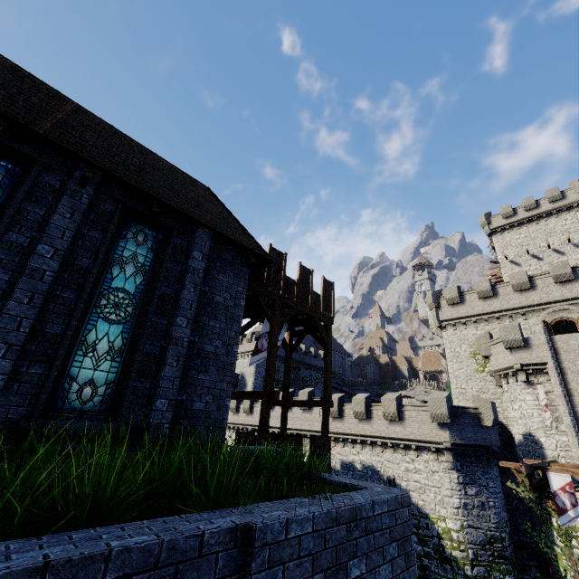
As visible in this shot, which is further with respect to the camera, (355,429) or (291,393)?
(291,393)

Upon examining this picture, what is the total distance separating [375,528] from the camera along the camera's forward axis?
407cm

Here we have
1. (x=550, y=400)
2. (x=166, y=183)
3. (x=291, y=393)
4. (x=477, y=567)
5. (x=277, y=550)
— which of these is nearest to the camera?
(x=277, y=550)

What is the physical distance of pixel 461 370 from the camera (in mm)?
29234

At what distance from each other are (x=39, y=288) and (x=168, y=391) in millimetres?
3274

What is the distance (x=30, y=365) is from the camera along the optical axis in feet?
17.3

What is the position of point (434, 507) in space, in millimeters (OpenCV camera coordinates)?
(10494, 15724, 20922)

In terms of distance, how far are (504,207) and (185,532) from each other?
169ft

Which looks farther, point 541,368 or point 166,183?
point 541,368

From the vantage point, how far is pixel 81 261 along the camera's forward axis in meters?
6.25

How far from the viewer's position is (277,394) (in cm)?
1140

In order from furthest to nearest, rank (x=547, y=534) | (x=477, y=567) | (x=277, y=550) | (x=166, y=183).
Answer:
(x=477, y=567), (x=547, y=534), (x=166, y=183), (x=277, y=550)

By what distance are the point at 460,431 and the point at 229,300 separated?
71.5 ft

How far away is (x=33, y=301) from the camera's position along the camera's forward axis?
5.35m

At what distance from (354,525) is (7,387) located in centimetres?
599

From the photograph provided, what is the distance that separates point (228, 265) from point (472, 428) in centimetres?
2285

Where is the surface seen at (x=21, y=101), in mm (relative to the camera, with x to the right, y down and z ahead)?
(-6030, -4220, 6508)

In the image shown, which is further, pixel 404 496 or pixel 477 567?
pixel 477 567

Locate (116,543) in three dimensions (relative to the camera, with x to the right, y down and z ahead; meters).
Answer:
(-1.31, 1.92, 2.19)

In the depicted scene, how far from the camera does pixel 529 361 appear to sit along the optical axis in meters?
22.7

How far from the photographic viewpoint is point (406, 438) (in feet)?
76.4

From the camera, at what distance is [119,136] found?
30.0ft

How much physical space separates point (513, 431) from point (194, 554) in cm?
3017
